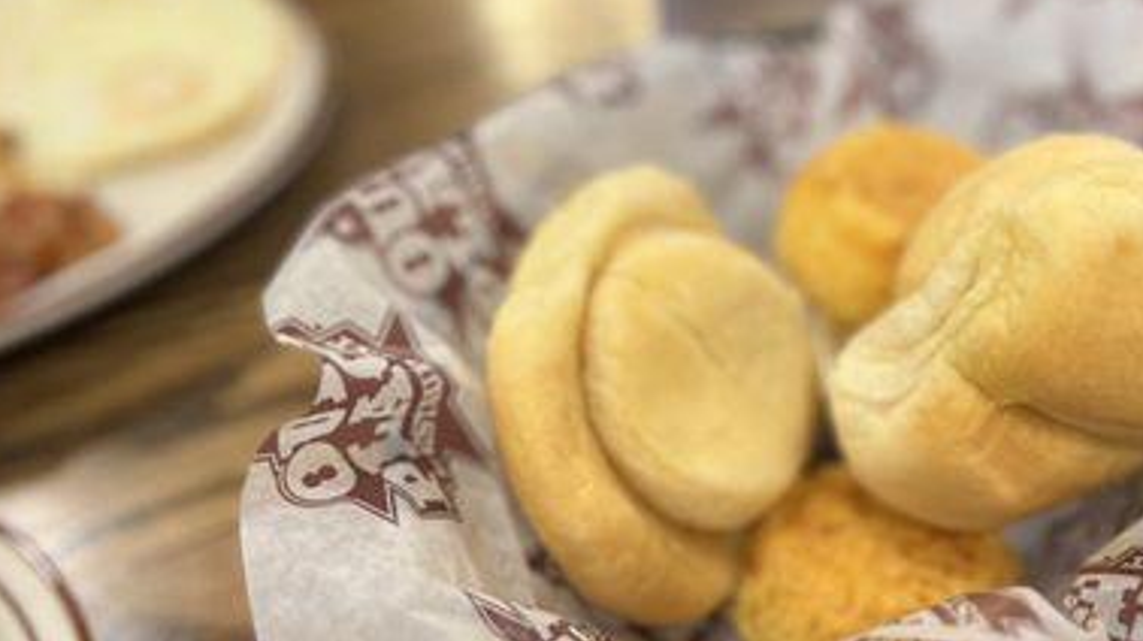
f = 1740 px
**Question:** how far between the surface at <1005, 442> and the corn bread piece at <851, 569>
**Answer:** 44 mm.

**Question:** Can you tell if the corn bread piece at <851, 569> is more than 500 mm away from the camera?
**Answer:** Nope.

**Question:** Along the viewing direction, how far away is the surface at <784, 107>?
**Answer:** 468 mm.

